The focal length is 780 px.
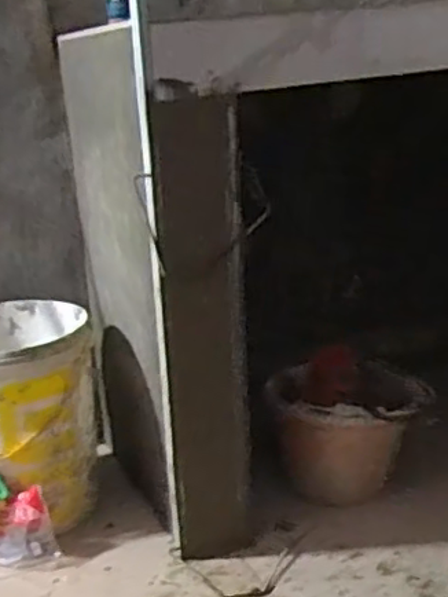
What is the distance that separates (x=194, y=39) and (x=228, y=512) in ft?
2.328

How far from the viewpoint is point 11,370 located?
1.203 meters

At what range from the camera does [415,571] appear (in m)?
1.199

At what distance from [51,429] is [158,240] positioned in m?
0.391

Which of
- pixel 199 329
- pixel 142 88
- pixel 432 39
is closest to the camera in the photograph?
pixel 142 88

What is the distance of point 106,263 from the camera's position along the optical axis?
4.742 ft

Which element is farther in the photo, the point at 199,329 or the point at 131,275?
the point at 131,275

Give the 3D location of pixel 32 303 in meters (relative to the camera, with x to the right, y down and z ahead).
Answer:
(-0.384, 0.010, 1.559)

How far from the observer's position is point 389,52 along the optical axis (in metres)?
1.325

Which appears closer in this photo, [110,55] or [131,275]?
[110,55]

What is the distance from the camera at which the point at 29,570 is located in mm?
1205

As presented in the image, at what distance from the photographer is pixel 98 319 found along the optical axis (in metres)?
1.562

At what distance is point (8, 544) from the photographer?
3.992 ft

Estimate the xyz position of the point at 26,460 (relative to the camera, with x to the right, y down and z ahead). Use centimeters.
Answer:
(-32.7, 26.6, 125.4)

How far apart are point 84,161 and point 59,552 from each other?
692 millimetres

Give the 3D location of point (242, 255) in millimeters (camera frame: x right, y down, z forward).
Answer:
(25, -60, 1181)

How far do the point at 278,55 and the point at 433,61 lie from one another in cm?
35.5

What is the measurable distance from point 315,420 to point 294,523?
0.188 m

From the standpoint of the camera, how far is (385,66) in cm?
132.8

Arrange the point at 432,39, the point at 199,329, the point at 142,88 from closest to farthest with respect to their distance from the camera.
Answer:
the point at 142,88, the point at 199,329, the point at 432,39

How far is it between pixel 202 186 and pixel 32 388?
16.36 inches

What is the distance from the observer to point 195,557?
49.47 inches
